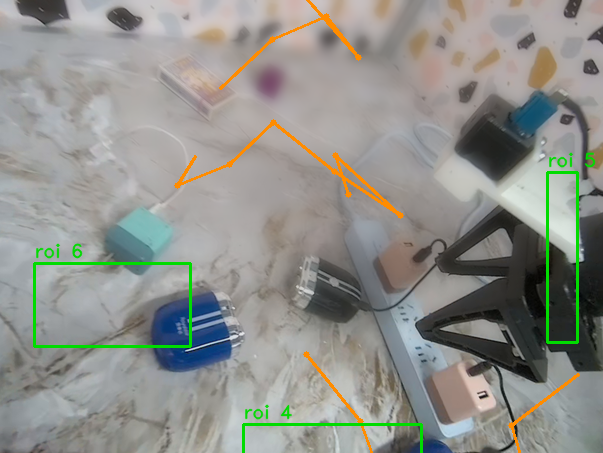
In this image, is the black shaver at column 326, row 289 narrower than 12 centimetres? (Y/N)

Y

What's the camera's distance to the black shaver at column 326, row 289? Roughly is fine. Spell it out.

thirty-seven centimetres

